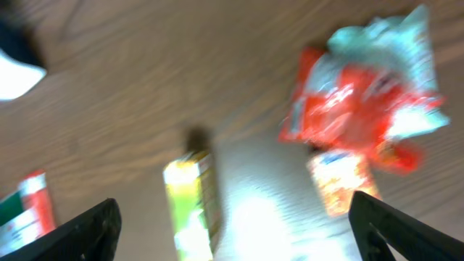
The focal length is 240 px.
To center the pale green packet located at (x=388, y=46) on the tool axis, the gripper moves 16.5 centimetres to the right and 4.9 centimetres up.
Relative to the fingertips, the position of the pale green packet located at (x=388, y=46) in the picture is higher.
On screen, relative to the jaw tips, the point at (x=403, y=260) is lower.
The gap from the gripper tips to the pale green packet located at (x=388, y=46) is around 25.5 centimetres.
